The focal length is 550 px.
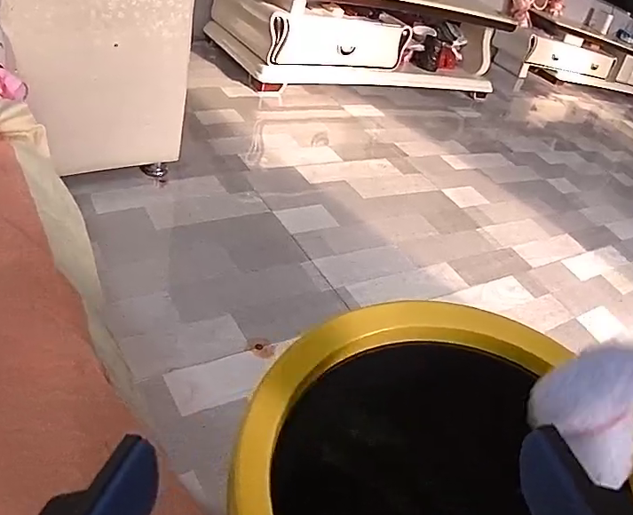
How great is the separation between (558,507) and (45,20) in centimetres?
123.1

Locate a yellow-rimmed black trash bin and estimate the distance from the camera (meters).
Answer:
(255, 464), 0.248 meters

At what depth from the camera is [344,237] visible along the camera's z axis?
4.532 ft

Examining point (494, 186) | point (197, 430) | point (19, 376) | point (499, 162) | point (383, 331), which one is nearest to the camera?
point (19, 376)

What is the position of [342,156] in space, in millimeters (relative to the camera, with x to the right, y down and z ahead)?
(81, -323, 1732)

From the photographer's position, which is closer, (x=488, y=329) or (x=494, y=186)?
(x=488, y=329)

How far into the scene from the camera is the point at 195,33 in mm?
2333

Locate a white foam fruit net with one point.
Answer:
(597, 402)

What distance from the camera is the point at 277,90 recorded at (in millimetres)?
2046

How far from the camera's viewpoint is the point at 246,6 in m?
2.000

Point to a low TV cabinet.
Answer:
(357, 29)

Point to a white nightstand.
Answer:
[95, 47]

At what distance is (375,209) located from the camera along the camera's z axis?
1.520 metres

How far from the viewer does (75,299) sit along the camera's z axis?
356mm

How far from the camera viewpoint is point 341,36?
1994 millimetres

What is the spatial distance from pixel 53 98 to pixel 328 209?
0.764 metres

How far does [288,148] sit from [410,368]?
1.410 m

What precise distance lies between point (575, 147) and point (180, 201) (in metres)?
2.037

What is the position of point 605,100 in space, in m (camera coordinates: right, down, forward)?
(2.207, -1.250, 3.687)

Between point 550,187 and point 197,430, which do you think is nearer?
point 197,430

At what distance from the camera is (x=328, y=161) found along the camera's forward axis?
5.536ft
